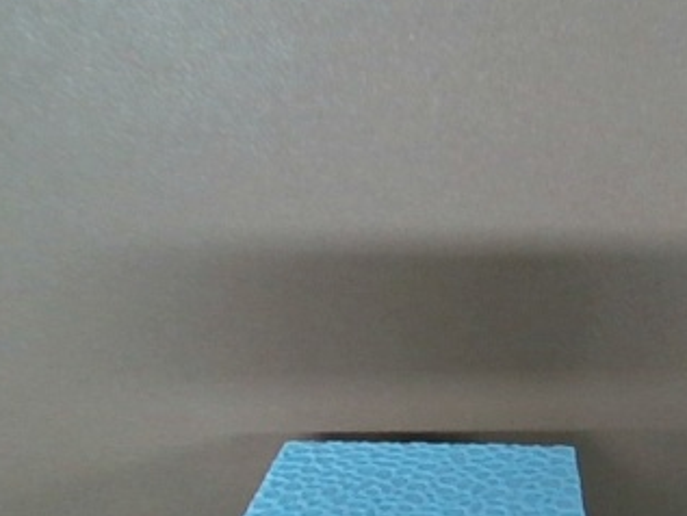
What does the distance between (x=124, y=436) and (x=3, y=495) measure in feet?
0.096

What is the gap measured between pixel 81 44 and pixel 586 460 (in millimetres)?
134

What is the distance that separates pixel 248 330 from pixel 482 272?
5.1cm

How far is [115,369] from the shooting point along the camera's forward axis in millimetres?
183

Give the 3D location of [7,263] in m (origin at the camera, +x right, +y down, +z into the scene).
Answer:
(-0.067, 0.002, 0.181)

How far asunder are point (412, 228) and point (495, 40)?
41 millimetres

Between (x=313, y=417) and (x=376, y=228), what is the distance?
0.043 m

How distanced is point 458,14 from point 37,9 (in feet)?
0.264

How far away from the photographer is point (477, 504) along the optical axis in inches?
5.85

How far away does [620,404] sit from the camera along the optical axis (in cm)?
17.5

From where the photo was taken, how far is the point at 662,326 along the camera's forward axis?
172mm

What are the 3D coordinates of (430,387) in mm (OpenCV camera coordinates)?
(19, 28, 179)

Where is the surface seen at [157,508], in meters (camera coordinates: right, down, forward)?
(-0.040, 0.055, 0.187)

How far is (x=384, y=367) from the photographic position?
17.9 centimetres

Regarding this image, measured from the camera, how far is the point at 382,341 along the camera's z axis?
17.9 centimetres

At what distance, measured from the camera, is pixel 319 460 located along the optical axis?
169 millimetres

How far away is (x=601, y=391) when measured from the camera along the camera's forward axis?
0.175m

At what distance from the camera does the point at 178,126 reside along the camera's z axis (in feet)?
0.577
